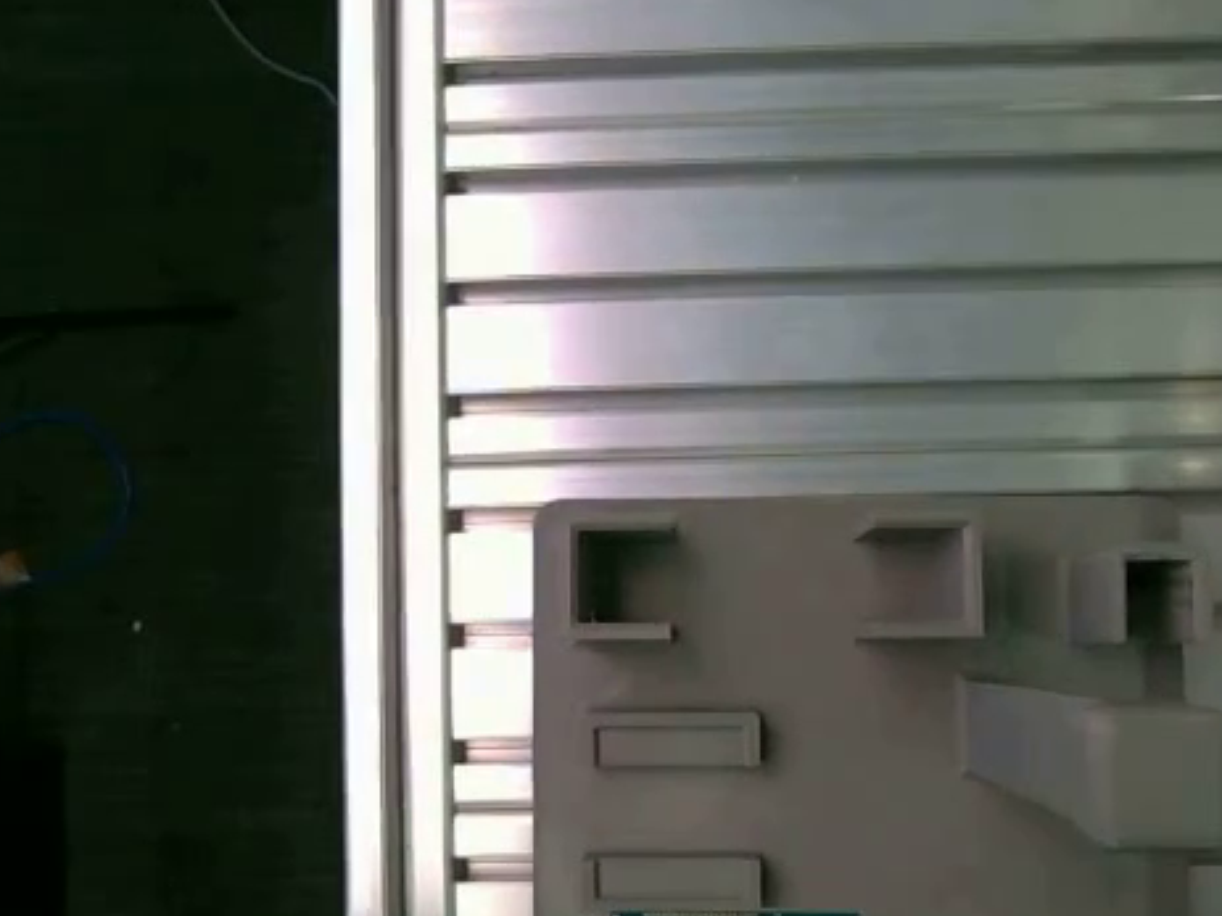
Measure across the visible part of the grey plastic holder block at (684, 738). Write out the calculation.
Actual size ~ 5.5 cm
Edge pixels: (592, 741), (761, 737)
Size in the image = sqrt((761 - 592)**2 + (741 - 737)**2) = 169 px
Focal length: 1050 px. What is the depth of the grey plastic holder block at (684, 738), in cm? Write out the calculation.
Depth = focal length * actual size / size in the image = 1050 * 5.5 / 169 = 34.2 cm
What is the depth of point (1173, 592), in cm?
32.4
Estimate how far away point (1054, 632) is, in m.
0.349
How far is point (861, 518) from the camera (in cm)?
35.2
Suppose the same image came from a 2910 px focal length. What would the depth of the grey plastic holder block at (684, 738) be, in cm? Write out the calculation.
Depth = focal length * actual size / size in the image = 2910 * 5.5 / 169 = 94.7 cm
